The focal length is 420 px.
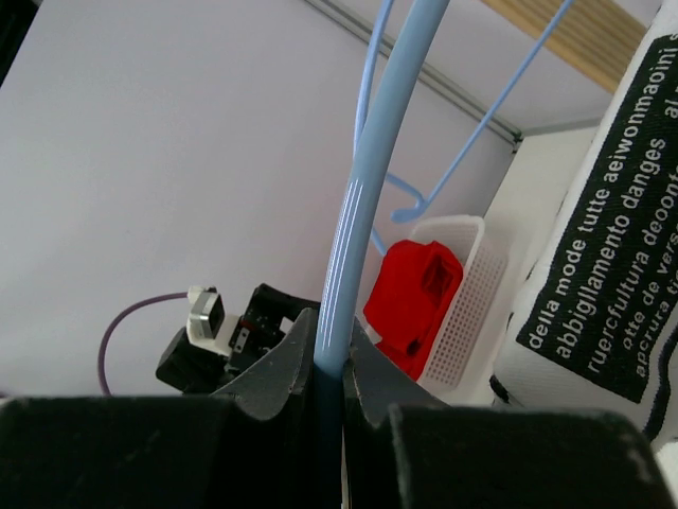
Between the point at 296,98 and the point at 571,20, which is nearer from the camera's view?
the point at 571,20

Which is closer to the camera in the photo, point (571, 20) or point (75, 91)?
point (571, 20)

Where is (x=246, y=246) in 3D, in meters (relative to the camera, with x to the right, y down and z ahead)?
(-0.193, -0.024, 0.865)

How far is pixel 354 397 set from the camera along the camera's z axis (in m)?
0.075

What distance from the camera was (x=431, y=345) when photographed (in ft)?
2.259

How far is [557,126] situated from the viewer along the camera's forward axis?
82.3cm

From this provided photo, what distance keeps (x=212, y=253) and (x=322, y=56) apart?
45.8 centimetres

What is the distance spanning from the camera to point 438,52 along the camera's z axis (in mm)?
808

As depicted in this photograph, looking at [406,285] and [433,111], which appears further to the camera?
[433,111]

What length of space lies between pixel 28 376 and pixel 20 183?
374mm

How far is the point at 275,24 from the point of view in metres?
0.799

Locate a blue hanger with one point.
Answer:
(371, 192)

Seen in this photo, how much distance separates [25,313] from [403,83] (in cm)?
93.3

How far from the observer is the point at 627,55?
1.036ft

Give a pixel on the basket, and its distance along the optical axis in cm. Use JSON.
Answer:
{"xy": [466, 318], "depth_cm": 72.6}

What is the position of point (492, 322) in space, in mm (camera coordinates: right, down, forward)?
(276, 116, 745)

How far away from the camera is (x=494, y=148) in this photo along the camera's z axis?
97.8 cm

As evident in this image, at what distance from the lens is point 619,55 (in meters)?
0.314

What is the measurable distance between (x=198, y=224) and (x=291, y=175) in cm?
21.3
